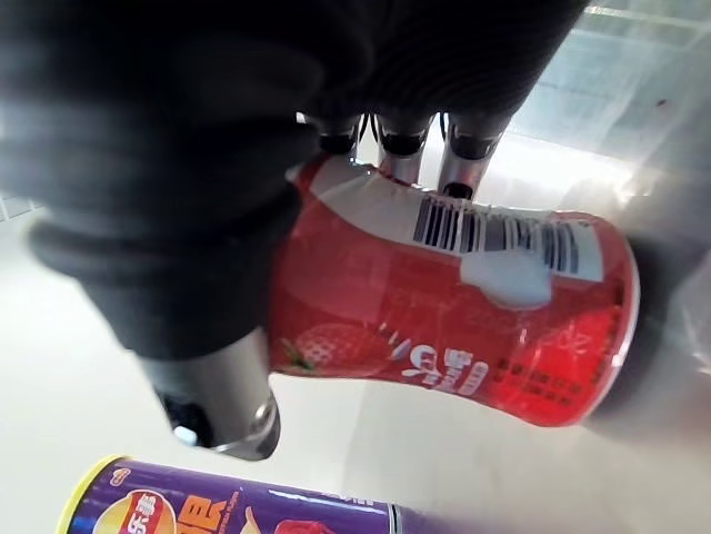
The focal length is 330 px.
Tell me how far into the scene the point at (297, 148) sits, measured from the camera.
6.4 cm

Tell me how far into the scene the gum at pixel (467, 324) sits, measured from the camera.
13.0 cm

Tell me how far into the scene the point at (643, 482) sits, measured from the camera.
15.0 cm

Tell me how far into the scene the point at (47, 149) sits, measured from the camera.
4.8 cm

Tell me how far into the scene the point at (18, 137) sits, measured from the camera.
4.7 cm

Tell me how far into the scene the point at (313, 345) sits, measured from the camera.
13.3 cm

The point at (546, 357) is how far from the camera?
13.3 cm

